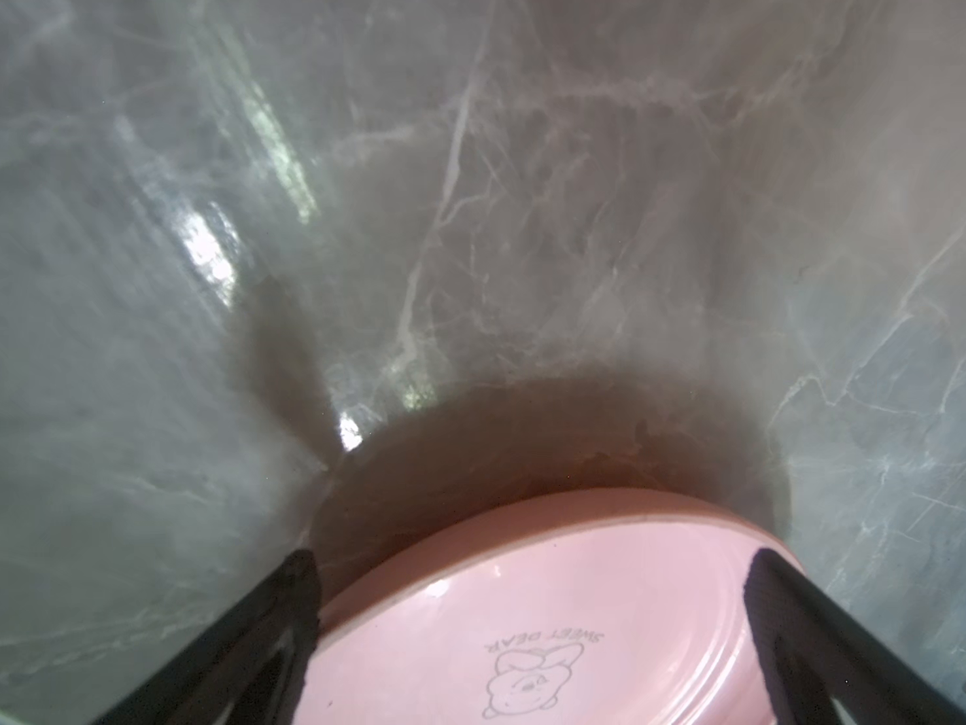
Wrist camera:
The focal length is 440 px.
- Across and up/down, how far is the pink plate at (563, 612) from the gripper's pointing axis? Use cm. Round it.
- 1cm to the right / 6cm down
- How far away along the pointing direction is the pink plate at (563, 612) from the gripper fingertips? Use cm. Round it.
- ~3cm
